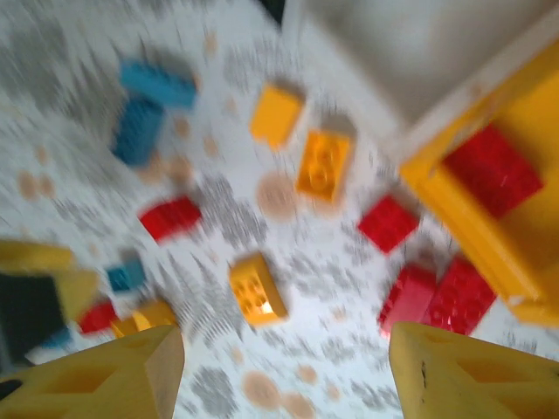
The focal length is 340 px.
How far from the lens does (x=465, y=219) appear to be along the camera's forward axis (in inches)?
7.66

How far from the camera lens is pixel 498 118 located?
0.21 meters

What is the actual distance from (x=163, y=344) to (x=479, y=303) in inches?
8.31

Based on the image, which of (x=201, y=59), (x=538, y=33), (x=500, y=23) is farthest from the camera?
(x=201, y=59)

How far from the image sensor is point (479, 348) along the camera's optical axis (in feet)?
0.24

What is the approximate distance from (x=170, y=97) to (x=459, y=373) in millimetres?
281

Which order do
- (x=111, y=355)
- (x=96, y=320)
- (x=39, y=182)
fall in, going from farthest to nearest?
(x=39, y=182)
(x=96, y=320)
(x=111, y=355)

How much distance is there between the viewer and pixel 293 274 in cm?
29.6

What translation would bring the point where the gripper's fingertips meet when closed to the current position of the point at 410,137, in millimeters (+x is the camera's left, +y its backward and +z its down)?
(-69, -93, -75)

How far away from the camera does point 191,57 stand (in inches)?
11.88

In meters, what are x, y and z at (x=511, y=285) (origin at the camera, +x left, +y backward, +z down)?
(-0.131, -0.193, 0.043)

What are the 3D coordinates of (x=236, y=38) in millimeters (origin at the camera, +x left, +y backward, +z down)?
(38, -281, -141)

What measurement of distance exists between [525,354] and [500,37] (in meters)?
0.21

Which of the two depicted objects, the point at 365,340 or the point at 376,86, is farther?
the point at 365,340

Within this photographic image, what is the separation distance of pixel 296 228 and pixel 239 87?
0.419 ft

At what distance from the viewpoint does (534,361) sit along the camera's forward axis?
0.07 m

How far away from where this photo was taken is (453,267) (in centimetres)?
22.4

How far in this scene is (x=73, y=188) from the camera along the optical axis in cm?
40.0

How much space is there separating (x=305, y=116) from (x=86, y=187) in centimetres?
27.7

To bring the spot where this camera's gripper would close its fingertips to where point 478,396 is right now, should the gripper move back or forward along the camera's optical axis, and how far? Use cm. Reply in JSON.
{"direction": "back", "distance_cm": 3.7}

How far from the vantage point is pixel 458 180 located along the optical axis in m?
0.20

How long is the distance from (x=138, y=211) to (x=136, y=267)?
0.198ft

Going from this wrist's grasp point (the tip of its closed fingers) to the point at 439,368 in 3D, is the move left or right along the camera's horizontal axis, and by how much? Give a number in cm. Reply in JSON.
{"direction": "right", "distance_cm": 3.0}

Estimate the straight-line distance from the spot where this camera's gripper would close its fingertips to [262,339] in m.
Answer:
0.24

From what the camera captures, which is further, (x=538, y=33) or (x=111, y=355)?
(x=538, y=33)

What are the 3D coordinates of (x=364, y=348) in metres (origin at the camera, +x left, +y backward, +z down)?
(-0.068, -0.279, 0.115)

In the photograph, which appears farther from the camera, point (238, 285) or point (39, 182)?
point (39, 182)
